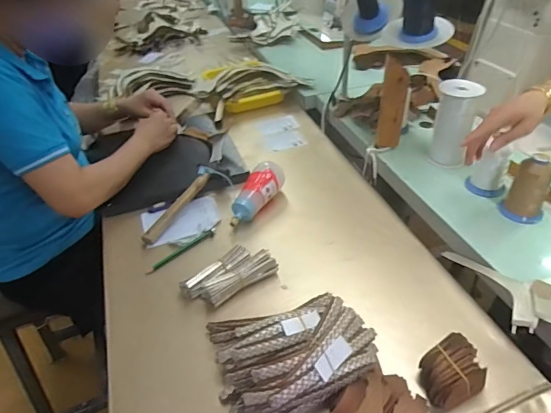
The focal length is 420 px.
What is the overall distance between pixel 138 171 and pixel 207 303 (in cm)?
32.7

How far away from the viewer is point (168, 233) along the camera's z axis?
728 millimetres

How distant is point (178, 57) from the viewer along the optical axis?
1325 millimetres

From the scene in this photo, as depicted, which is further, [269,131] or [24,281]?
[269,131]

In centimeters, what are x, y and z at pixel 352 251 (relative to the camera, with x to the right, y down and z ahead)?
(12.9, 7.4, 68.9)

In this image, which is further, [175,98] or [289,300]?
[175,98]

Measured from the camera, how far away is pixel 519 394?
49.1 centimetres

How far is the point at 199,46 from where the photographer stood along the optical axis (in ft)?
4.659

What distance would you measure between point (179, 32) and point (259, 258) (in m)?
1.050

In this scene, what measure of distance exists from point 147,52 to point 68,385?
3.487ft

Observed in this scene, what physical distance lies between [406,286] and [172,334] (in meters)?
0.348

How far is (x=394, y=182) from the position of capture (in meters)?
0.809

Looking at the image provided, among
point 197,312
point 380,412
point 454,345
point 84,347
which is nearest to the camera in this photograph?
point 380,412

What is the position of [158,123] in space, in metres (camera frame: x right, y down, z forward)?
(-0.238, -0.170, 0.866)

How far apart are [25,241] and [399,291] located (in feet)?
2.201

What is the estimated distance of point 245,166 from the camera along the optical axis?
2.835 feet

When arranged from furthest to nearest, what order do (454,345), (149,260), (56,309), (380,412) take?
1. (56,309)
2. (149,260)
3. (454,345)
4. (380,412)

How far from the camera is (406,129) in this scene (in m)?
0.914

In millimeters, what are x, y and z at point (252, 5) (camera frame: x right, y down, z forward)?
(-85, -755, 1586)

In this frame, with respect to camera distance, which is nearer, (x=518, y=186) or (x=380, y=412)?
(x=380, y=412)

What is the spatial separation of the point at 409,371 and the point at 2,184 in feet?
2.277

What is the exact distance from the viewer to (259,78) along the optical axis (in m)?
1.092

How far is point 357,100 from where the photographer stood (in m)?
0.990
